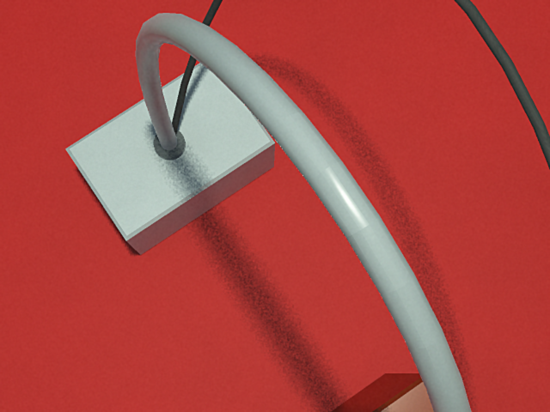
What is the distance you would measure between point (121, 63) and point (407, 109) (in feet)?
0.647

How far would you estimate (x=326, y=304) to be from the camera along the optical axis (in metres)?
0.589

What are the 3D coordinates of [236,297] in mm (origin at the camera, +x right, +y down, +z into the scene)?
(-25, 60, 589)

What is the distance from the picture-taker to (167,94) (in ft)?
1.782

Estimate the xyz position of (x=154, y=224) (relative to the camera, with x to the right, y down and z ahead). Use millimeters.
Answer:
(-71, 11, 535)

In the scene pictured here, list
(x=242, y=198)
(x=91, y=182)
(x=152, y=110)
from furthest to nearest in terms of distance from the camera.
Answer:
(x=242, y=198) > (x=91, y=182) > (x=152, y=110)

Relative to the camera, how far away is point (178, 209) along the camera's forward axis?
54.0 cm

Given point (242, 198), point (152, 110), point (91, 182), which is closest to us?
point (152, 110)

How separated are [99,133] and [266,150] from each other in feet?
0.329

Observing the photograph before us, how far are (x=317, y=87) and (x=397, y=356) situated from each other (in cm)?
18.8

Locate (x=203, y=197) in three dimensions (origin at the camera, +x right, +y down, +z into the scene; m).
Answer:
(-0.044, -0.005, 0.553)

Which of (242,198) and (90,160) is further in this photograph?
(242,198)

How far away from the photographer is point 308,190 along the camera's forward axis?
60.2 centimetres

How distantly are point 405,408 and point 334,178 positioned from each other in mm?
235

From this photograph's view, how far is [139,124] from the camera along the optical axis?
540 mm

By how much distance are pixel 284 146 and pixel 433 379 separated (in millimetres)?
73

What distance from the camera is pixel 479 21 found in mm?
314

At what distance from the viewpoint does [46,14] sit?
0.623 meters

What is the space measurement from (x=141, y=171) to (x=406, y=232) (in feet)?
0.596

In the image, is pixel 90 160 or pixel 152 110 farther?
pixel 90 160

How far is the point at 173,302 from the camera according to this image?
1.928 feet

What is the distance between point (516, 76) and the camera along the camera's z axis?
309 mm
